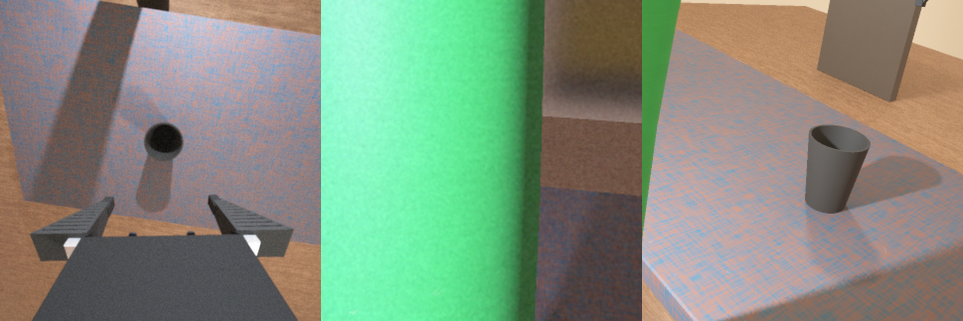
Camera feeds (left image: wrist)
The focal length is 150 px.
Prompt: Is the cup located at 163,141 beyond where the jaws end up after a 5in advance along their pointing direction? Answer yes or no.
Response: yes

